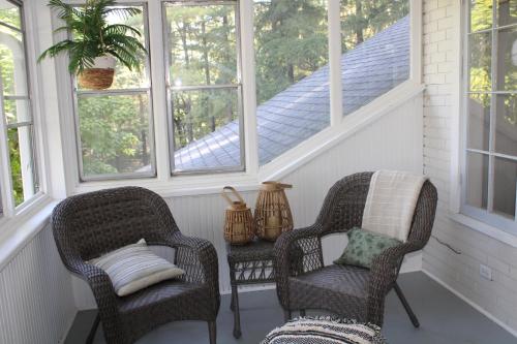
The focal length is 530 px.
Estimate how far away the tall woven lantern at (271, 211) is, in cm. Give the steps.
Endpoints: (271, 180), (273, 241)
Real size: about 39.1 cm
Apparent size = sqrt((273 - 271)^2 + (241 - 180)^2) = 61 px
Depth = focal length * real size / apparent size = 530 * 39.1 / 61 = 339.7 cm
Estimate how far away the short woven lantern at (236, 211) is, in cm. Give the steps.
Endpoints: (231, 186), (233, 244)
Real size: about 37.2 cm
Apparent size = sqrt((233 - 231)^2 + (244 - 186)^2) = 58 px
Depth = focal length * real size / apparent size = 530 * 37.2 / 58 = 339.9 cm
